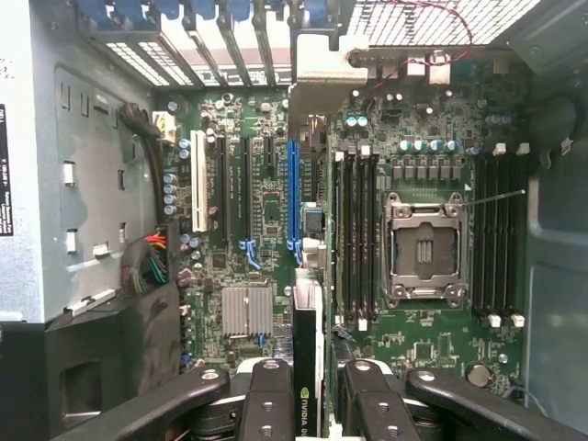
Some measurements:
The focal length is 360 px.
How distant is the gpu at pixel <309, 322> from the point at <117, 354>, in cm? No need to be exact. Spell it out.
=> Fourteen centimetres
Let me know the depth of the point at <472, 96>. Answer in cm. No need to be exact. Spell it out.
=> Thirty-one centimetres
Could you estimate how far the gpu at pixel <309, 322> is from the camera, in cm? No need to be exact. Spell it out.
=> Thirteen centimetres
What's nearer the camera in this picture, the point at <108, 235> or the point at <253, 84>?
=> The point at <108, 235>
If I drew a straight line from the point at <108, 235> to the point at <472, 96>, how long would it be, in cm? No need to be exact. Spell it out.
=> Thirty-one centimetres
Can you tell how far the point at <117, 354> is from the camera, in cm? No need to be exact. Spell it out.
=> Twenty-one centimetres
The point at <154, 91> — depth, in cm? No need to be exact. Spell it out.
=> Thirty-one centimetres
